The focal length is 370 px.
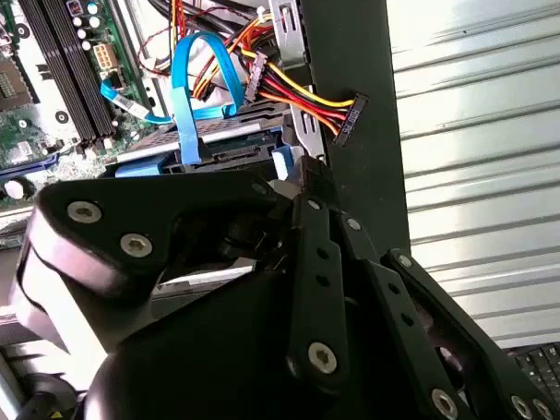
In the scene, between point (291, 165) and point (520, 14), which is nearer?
point (291, 165)

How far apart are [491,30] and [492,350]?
307 mm

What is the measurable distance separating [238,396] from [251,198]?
6.0 cm

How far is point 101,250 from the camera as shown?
0.068 meters

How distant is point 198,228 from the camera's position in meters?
0.102

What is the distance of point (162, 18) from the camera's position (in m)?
0.306

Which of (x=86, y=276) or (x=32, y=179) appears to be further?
(x=32, y=179)

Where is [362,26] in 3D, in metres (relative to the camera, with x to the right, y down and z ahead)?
(0.035, -0.078, 0.153)

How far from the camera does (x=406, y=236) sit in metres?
0.196

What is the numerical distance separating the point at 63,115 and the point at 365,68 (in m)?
0.297

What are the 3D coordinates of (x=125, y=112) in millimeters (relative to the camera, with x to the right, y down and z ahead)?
(-139, -88, 326)

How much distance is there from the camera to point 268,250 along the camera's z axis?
0.117m

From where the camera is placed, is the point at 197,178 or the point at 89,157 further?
the point at 89,157

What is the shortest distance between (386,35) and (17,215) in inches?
15.54

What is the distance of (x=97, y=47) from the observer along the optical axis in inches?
11.80

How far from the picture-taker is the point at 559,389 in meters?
0.545

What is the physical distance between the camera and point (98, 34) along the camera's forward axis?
0.303m
